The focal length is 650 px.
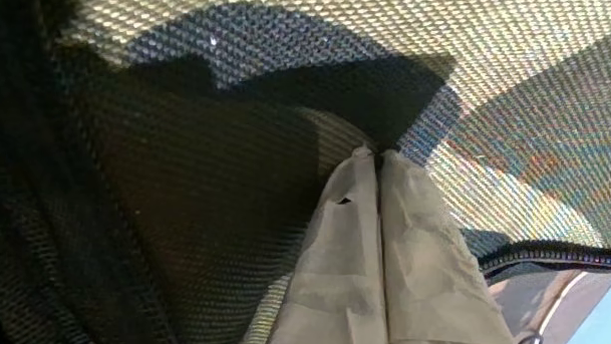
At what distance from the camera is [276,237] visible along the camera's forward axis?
0.134 metres

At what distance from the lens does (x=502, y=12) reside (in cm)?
12.4

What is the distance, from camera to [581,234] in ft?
0.643

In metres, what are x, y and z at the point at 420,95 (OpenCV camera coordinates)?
(0.023, -0.015, 0.130)

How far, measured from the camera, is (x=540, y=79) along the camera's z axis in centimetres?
14.2

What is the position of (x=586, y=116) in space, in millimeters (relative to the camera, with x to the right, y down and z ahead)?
(68, -13, 158)

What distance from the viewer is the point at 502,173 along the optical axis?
163 mm

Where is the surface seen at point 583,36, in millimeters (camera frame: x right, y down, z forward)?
(58, -28, 137)

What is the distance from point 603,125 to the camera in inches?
6.46

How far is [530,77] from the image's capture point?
0.459 ft

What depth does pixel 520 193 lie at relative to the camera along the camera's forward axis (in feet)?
0.566

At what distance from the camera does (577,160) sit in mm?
171
